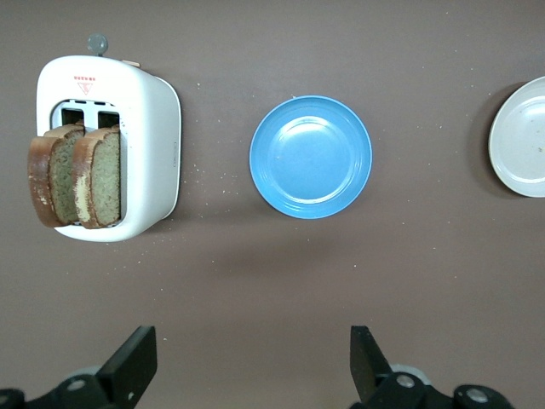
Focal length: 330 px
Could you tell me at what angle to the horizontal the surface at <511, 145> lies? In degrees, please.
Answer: 2°
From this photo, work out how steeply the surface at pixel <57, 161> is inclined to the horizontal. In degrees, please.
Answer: 87°
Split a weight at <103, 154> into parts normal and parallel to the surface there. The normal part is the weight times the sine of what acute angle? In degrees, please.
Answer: 3°
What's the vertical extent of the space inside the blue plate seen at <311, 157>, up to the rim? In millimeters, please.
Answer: 18 mm
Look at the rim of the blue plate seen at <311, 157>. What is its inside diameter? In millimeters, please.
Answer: 186 mm
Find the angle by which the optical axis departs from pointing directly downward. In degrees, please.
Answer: 11°
